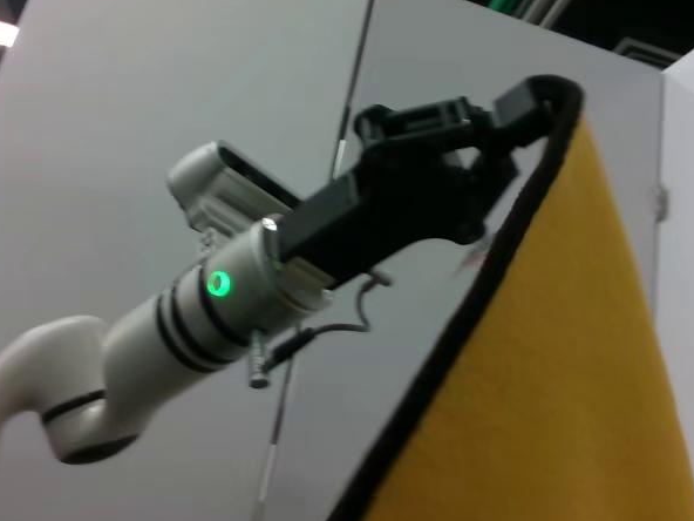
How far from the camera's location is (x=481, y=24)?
35.10 inches

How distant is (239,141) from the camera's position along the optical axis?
0.80 m

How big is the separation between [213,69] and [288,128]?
11.0 centimetres

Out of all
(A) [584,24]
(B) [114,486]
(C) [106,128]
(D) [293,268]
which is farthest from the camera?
(A) [584,24]

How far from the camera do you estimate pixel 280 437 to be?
0.69m

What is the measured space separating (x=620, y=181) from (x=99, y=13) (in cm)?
65.1

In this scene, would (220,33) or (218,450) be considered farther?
(220,33)

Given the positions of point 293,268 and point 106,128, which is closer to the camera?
point 293,268

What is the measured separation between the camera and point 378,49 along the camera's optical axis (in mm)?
855

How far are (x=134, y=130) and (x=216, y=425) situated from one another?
33.2 cm

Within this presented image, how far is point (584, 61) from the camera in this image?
91.0cm

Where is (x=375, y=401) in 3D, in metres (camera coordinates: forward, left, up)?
(0.713, -0.029, -0.142)

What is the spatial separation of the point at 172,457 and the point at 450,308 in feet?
1.05

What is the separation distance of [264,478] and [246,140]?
1.194ft

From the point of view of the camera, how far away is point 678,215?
858 mm

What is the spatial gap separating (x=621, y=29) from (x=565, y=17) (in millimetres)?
233

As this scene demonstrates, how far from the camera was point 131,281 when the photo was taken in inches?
28.23

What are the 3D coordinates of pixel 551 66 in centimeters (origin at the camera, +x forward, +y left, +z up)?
(89.8, -25.8, 24.5)

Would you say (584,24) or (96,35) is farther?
(584,24)

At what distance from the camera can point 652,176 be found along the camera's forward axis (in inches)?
35.48

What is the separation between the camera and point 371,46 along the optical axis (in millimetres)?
855

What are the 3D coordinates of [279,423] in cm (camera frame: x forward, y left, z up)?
(69.0, 6.5, -15.7)

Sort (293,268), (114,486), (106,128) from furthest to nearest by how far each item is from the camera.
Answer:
(106,128), (114,486), (293,268)
